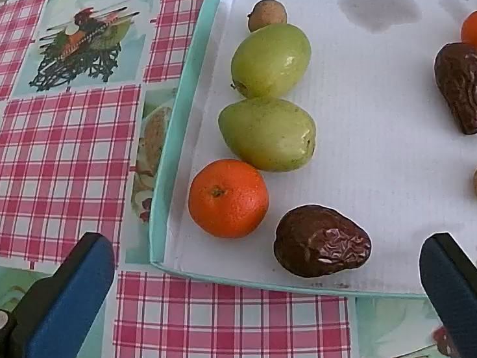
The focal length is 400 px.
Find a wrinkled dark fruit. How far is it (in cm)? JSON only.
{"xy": [321, 250], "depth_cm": 17.4}
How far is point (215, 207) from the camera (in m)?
0.18
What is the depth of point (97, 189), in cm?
23.1
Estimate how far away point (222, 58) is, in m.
0.27
